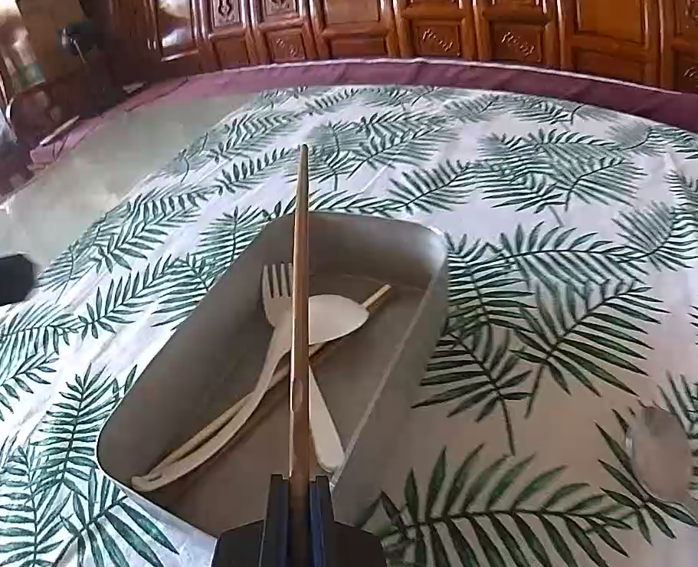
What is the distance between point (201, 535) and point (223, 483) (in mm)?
70

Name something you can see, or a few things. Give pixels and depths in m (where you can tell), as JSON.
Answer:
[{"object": "white fork", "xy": [278, 296], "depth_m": 0.303}, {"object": "white spoon", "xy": [335, 318], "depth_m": 0.271}, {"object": "brown chopstick", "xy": [298, 333]}, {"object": "grey tray", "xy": [401, 364], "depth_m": 0.216}]

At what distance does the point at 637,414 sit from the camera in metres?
0.22

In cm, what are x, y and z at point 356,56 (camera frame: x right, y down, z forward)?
(3.8, -68.3, 129.6)

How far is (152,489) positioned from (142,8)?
192.6 cm

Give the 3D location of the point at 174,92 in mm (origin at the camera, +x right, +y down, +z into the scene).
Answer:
(-551, -660, 1409)

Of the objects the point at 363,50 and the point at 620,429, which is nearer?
the point at 620,429

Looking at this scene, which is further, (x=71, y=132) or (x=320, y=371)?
(x=71, y=132)

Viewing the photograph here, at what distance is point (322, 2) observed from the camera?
125.4 centimetres

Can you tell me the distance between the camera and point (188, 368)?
9.89 inches

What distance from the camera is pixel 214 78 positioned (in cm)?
142.2

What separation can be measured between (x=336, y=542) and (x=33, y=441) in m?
0.29

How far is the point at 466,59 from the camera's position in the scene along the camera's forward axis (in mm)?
1159

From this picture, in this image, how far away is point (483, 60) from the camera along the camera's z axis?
1.14 m

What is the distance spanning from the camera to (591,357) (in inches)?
10.05

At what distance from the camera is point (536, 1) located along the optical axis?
0.99m

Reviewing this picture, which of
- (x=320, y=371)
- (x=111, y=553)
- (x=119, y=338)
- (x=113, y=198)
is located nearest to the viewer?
(x=111, y=553)

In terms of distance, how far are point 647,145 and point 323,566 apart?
0.57 metres
